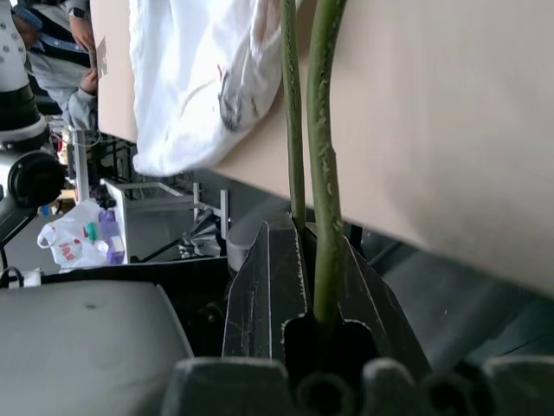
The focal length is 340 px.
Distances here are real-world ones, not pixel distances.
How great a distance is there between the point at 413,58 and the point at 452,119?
0.027 metres

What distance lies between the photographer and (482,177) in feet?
0.360

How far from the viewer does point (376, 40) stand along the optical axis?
135 millimetres

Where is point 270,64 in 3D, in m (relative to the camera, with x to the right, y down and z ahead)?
(-0.001, -0.063, 0.156)

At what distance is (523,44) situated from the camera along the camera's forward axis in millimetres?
97

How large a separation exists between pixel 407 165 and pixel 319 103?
0.085m

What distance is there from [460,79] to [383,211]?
0.182 ft

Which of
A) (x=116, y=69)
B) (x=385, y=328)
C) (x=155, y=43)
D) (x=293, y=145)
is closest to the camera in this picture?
(x=385, y=328)

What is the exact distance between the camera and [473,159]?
4.39 inches

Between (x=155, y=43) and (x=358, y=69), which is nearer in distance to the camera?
(x=358, y=69)

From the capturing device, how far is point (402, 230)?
0.445 feet

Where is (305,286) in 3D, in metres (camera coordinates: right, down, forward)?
(0.006, 0.015, 0.061)

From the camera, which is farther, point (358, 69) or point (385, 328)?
point (358, 69)

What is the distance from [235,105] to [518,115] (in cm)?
11.7

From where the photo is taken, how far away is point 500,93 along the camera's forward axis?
103 millimetres

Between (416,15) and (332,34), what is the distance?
0.084 metres

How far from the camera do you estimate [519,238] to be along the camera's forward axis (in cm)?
10.3

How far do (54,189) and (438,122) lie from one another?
0.416 meters

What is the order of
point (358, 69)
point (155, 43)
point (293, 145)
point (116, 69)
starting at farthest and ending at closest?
point (116, 69) > point (155, 43) > point (358, 69) > point (293, 145)

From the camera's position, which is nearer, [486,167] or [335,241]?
[335,241]

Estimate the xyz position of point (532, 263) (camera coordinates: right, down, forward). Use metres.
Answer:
(0.077, 0.018, 0.101)

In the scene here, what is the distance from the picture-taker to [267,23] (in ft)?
0.475

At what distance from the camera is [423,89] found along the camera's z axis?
12.3 cm
